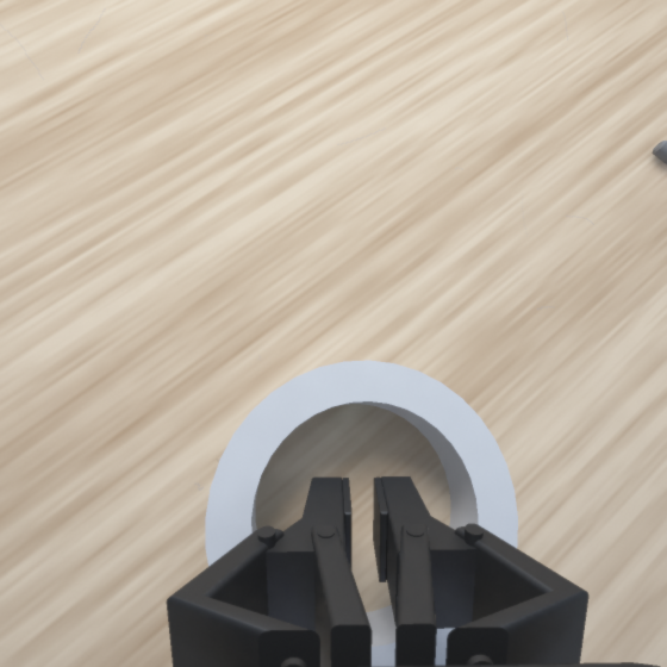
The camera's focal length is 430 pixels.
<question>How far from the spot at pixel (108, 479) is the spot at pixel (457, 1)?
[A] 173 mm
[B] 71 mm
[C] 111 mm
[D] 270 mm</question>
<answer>[D]</answer>
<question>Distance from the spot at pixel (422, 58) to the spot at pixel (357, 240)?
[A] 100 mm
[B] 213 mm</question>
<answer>[A]</answer>
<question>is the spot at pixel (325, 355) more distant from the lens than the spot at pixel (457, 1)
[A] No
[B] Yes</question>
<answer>[A]</answer>
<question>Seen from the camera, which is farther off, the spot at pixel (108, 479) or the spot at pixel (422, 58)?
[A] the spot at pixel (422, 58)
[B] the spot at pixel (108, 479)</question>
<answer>[A]</answer>
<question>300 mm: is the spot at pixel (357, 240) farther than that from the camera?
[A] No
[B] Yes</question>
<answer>[A]</answer>
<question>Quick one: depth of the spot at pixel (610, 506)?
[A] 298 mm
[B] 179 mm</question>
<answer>[B]</answer>
